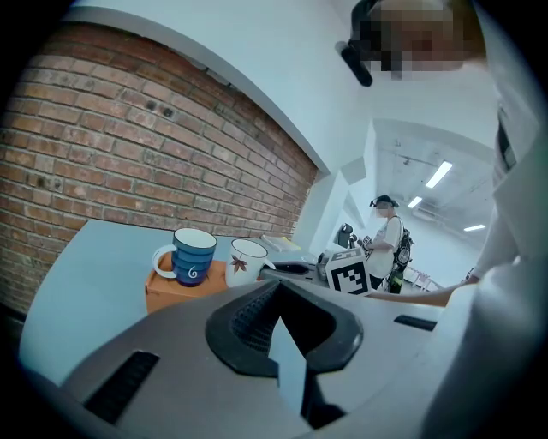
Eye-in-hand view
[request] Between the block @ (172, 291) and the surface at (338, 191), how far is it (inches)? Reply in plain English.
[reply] About 49 in, straight-line.
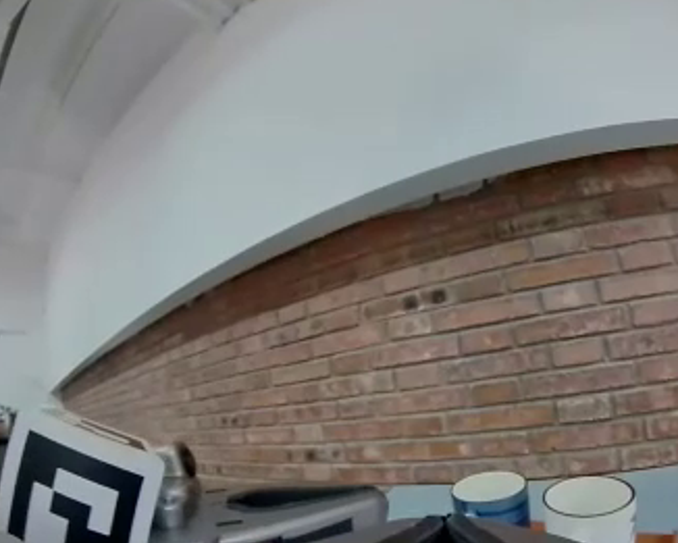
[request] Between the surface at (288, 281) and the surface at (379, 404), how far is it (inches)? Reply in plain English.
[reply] About 18 in, straight-line.
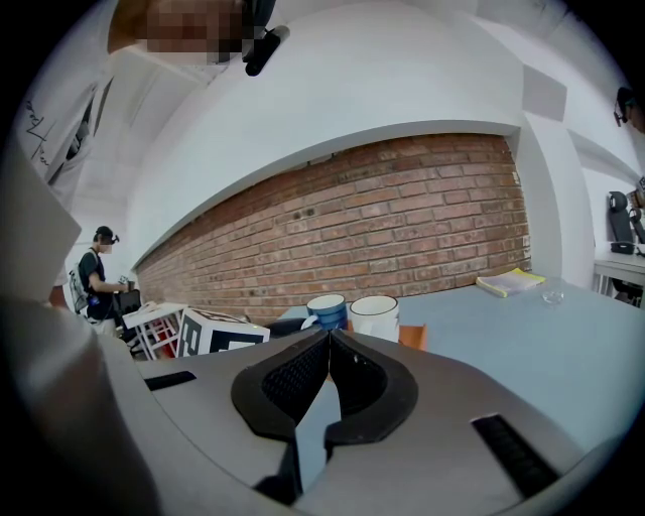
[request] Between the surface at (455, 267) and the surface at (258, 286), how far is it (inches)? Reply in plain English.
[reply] About 39 in, straight-line.
